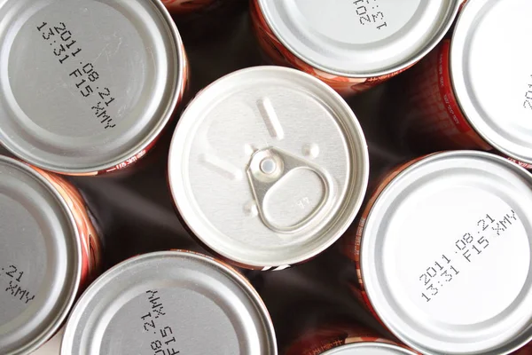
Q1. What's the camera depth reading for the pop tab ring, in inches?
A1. about 7.8 inches

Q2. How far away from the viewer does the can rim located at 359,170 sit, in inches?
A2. about 7.9 inches

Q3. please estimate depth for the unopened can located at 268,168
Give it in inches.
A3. about 7.8 inches

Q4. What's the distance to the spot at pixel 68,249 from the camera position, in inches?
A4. about 8.0 inches

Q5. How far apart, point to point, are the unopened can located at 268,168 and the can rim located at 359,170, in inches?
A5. about 1.0 inches

